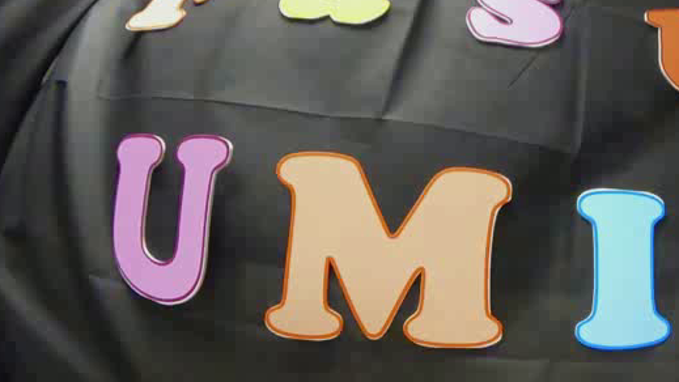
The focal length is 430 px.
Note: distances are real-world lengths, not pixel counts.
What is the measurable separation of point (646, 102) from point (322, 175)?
606mm

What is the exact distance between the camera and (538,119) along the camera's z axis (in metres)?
0.640

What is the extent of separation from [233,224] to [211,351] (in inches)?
9.51

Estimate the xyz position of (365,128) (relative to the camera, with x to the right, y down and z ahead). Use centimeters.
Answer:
(3.9, -11.3, 68.9)

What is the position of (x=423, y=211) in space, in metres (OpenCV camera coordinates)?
(0.128, 0.035, 0.634)

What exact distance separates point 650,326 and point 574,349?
13.9 cm

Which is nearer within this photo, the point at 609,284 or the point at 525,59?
the point at 609,284

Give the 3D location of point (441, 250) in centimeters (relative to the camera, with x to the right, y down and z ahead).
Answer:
(15.1, 10.1, 61.4)

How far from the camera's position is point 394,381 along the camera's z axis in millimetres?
593

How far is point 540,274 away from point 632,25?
0.641m

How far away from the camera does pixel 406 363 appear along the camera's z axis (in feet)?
1.950

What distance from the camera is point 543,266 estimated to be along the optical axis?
57.9 cm

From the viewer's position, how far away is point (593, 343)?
0.514 meters

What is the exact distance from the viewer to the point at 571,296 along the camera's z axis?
552 mm

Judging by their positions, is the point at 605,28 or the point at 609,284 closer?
the point at 609,284

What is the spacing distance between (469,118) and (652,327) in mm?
500

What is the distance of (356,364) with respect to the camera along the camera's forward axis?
613 mm

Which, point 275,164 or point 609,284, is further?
point 275,164

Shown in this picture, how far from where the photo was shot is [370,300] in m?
0.621

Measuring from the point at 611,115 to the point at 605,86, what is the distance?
0.227 feet

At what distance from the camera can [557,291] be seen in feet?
1.843
